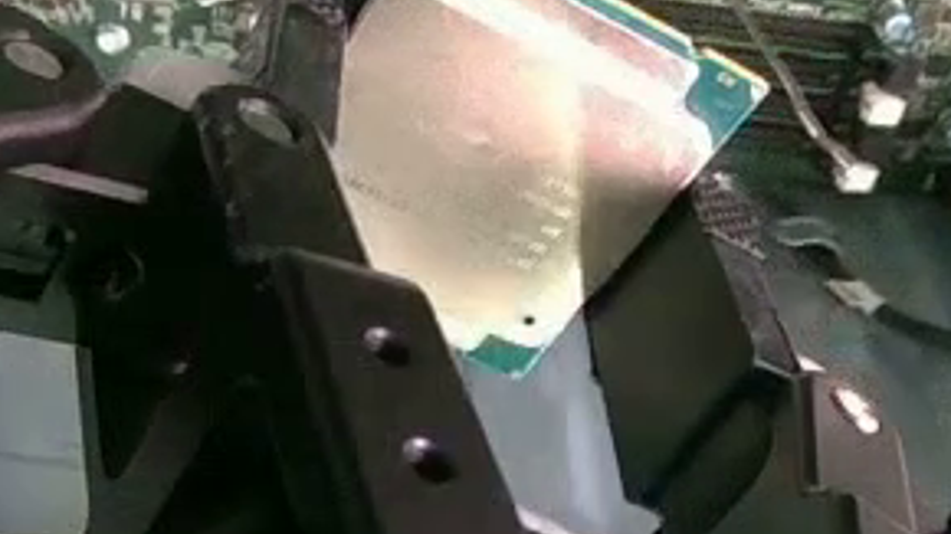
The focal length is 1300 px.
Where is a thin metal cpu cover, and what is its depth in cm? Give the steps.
Location: (523, 119)
Endpoints: (345, 63), (643, 235)
Size in pixels = sqrt((643 - 345)**2 + (235 - 63)**2) = 344 px
Actual size ~ 4.2 cm
Distance from the camera = focal length * actual size / size in pixels = 1300 * 4.2 / 344 = 15.9 cm
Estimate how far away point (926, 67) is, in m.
0.32
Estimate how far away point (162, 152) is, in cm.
11.6
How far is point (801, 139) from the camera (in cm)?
32.9
